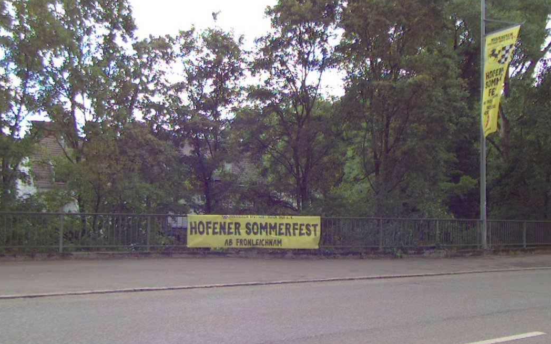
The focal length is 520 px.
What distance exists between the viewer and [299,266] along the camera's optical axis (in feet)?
39.4

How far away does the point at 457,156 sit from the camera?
25680 millimetres

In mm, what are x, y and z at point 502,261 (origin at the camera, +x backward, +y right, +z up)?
(-15043, 6327, -2435)

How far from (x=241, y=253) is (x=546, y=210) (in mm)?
15211

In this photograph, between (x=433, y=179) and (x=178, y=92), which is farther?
(x=433, y=179)

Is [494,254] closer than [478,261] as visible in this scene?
No

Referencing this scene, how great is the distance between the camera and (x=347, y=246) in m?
15.8

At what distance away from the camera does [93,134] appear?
14.6 metres

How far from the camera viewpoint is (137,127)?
15.6 m

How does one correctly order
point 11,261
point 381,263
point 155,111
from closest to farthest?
point 11,261
point 381,263
point 155,111

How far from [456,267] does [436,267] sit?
640 millimetres

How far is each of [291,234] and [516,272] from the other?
5.89 m

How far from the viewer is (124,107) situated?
1762 centimetres

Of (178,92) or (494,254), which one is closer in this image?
(494,254)

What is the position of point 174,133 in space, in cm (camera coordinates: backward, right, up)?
(-1888, -373, 137)

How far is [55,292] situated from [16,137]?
7.64m

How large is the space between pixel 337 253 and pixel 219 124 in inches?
220

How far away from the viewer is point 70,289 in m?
7.63

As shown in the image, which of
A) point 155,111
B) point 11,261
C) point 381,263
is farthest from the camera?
point 155,111

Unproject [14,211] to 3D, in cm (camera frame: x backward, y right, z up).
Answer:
(-1339, -706, -101)

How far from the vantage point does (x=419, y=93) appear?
16.0m

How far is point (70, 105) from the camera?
18053 millimetres

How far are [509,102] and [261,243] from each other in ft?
79.8
